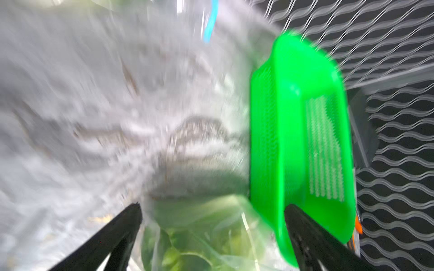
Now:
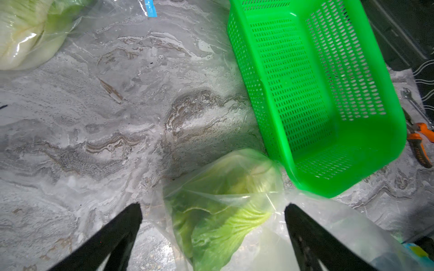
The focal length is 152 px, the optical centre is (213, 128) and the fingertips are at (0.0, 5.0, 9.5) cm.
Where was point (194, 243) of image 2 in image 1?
out of view
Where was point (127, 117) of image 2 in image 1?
[135, 115]
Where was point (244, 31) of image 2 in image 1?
[276, 92]
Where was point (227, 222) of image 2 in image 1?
out of view
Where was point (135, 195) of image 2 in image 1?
[108, 206]
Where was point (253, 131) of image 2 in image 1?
[244, 176]
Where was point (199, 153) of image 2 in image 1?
[192, 180]
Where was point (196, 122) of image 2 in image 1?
[199, 148]
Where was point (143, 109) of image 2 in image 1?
[155, 114]
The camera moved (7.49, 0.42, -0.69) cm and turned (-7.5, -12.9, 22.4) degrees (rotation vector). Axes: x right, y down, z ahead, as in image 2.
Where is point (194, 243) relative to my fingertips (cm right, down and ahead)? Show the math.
Same point in image 1: out of view, so can't triangulate
Depth ≈ 17.9 cm
Right of the camera ≈ -2.3 cm
Down from the camera ≈ 12.8 cm
From the fingertips = (right, down, depth) - fingertips = (-2.3, 12.8, 17.9) - (0.0, 5.0, 9.5) = (-2.3, 7.8, 8.4) cm
Is that point where the fingertips would close? no
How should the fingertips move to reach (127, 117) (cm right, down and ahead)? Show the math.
Same point in image 1: (135, 115)
Lens distortion: small
Corrected for the turn = (135, 115) rotated by (7.5, 12.9, -22.4) degrees = (170, 119)
Disparity in x = 170 - 127 = 43 px
Pixels from centre = 170 - 213 = -43 px
Depth = (focal length * move right - pixels from centre * move ahead) / disparity = (152 * 7.49 - (-43) * (-0.69)) / 43 = (1138.48 - 29.67) / 43 = 1108.81 / 43 = 25.8 cm
Right of the camera ≈ -14.7 cm
Down from the camera ≈ -1.6 cm
From the fingertips = (right, down, depth) - fingertips = (-14.7, -1.6, 25.8) - (0.0, 5.0, 9.5) = (-14.7, -6.6, 16.3) cm
Is that point where the fingertips would close? no
